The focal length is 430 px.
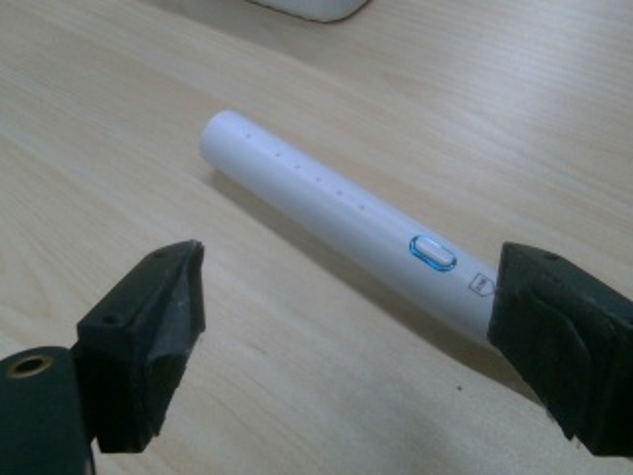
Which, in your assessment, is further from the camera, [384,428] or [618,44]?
[618,44]

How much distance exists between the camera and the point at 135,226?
7.10 inches

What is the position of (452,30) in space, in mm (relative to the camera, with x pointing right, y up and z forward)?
(83, 126, 262)

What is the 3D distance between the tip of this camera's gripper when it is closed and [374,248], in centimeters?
3.7

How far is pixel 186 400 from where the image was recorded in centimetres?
14.1

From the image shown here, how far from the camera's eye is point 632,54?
249 millimetres

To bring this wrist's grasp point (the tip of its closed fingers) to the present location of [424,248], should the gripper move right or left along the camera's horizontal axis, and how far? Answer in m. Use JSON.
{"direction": "right", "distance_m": 0.029}

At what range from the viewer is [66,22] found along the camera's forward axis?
27.1 cm

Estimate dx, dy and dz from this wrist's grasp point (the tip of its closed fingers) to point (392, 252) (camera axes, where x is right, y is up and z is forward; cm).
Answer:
(1.9, 0.2, 3.1)

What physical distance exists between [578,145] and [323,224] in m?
0.138

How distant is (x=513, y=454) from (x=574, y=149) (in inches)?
5.69

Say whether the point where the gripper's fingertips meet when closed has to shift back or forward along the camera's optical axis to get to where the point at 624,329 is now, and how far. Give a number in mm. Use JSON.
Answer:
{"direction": "back", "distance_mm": 49}

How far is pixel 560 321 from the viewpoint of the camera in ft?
0.247

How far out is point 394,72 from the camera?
0.783 ft

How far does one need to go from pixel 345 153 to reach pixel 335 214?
0.195ft

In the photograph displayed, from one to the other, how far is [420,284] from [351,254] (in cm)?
2.7

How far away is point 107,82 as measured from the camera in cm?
23.6

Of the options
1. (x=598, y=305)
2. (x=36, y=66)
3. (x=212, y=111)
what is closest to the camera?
(x=598, y=305)

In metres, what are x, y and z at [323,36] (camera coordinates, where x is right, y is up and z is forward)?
(0.004, 0.121, 0.259)

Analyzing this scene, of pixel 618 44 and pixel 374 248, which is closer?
pixel 374 248

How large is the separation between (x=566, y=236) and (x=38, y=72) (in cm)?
28.6

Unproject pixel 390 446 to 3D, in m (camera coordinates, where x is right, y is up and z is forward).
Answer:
(0.023, -0.065, 0.133)

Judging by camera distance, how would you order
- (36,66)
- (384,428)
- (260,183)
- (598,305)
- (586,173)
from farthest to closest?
(36,66) > (586,173) > (260,183) > (384,428) > (598,305)

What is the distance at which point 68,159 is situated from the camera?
0.203 meters

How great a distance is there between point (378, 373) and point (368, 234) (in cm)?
4.7

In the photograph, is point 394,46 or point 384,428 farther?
point 394,46

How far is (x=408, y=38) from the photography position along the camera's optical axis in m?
0.258
